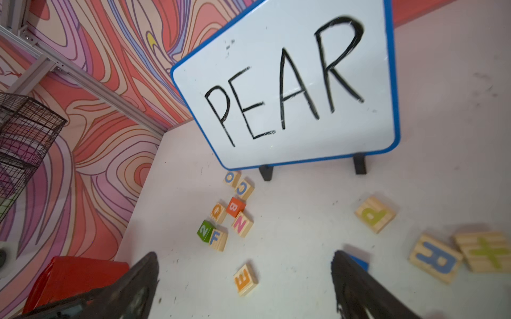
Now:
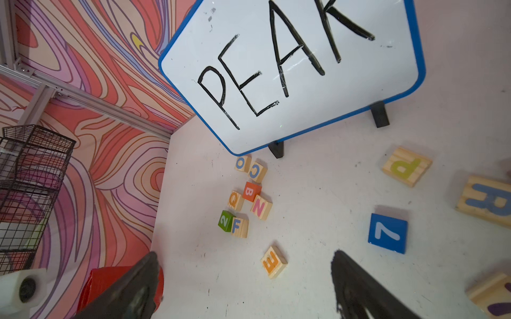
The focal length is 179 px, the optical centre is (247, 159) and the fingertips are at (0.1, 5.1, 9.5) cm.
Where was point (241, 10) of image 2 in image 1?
[257, 48]
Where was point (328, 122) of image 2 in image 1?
[316, 159]
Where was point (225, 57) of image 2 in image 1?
[235, 82]
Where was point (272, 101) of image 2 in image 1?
[269, 130]
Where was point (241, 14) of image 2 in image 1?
[256, 51]
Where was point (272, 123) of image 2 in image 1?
[265, 148]
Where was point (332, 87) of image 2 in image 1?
[323, 131]
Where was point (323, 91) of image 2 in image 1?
[315, 132]
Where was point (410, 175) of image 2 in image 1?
[376, 223]
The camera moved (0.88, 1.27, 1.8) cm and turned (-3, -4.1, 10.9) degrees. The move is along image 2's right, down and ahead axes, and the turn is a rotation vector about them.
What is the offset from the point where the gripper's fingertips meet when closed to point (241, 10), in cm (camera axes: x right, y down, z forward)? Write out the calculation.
In image 1: (257, 48)
Lens distortion: small
With the camera's turn undone = (257, 48) rotated by (3, 4.1, -10.9) degrees = (247, 33)
Parallax in y = 33 - 10 = 23 px
Pixels from centre = 33 - 159 = -126 px
Depth = (focal length × move down - pixels from centre × move ahead) / parallax = (179 × 1.27 - (-126) × 1.8) / 23 = (227.33 - (-226.8)) / 23 = 454.13 / 23 = 19.7 cm
Right of the camera ≈ -0.6 cm
Down from the camera ≈ -15.3 cm
From the fingertips = (right, down, depth) - fingertips = (-0.6, -15.3, 19.7) - (0.1, 5.1, 9.5) = (-0.7, -20.4, 10.2) cm
Would closing now pinch that exact spot? no
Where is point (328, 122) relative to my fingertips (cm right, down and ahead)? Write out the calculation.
In image 1: (316, 159)
Lens distortion: small, but non-square pixels can throw off triangulation
Depth by eye ≈ 25.5 cm
Right of the camera ≈ 11.6 cm
Down from the camera ≈ -4.9 cm
From the fingertips = (right, down, depth) - fingertips = (11.6, -4.9, 25.5) - (0.1, 5.1, 9.5) = (11.5, -10.0, 16.0) cm
Would closing now pinch that exact spot? no
